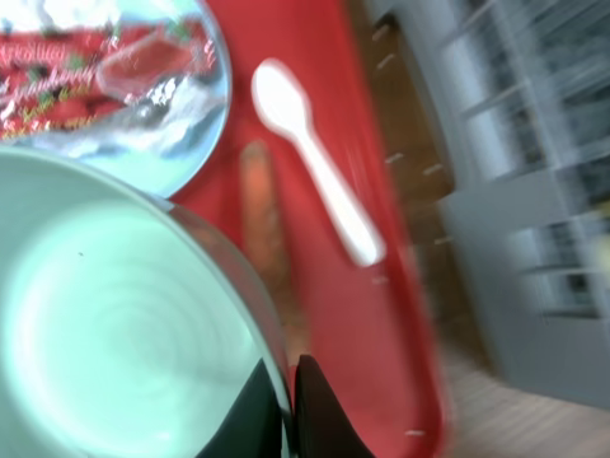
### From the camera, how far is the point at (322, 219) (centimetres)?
The point at (322, 219) sits about 29.8 cm away.

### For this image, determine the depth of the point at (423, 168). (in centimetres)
33.5 cm from the camera.

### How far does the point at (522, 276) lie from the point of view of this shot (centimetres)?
Its depth is about 28.4 cm.

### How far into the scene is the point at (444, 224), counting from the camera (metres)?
I'd estimate 0.334 m.

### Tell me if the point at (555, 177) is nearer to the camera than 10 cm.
nope

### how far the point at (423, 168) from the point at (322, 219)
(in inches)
That's roughly 3.9 in.

